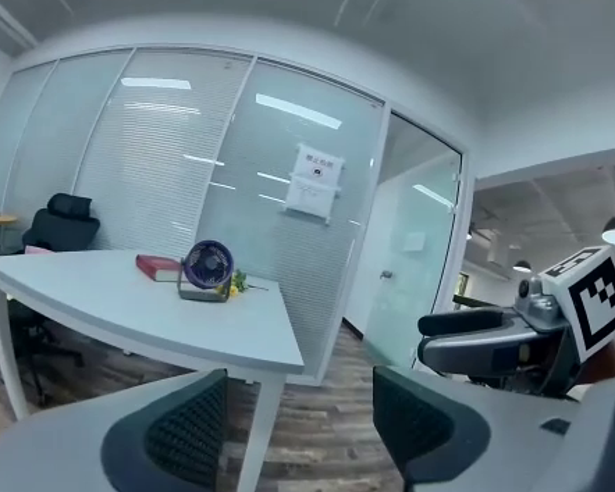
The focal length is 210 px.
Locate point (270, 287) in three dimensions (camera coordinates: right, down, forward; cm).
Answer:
(-20.7, 22.9, 115.0)

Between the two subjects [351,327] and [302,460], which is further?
[351,327]

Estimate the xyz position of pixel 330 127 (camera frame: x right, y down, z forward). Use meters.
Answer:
(0.175, -0.911, 1.517)

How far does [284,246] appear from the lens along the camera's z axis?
144.1 cm

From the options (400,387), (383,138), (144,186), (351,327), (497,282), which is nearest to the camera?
(400,387)

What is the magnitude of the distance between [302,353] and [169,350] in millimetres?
1301

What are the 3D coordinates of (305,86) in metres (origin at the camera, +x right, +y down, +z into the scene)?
(-0.012, -1.259, 1.477)

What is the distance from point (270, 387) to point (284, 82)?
1.902 metres

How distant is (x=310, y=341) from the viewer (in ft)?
4.862

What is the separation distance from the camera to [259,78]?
55.11 inches

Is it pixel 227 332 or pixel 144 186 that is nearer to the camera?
pixel 227 332

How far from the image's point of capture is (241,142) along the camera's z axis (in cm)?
137.5

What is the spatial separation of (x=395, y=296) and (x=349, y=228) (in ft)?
4.058

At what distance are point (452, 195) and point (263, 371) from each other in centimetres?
229.3

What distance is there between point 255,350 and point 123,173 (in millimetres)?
1621

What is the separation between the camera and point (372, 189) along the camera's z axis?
1.578m

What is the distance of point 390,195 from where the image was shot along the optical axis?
2.734 metres

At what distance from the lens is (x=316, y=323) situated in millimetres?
1492

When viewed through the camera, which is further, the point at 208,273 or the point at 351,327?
the point at 351,327

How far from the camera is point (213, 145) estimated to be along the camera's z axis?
52.30 inches

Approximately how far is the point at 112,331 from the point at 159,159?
1.364 m

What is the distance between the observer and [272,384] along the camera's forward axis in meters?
0.397

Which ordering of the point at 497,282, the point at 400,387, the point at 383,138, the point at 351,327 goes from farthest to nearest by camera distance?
1. the point at 497,282
2. the point at 351,327
3. the point at 383,138
4. the point at 400,387
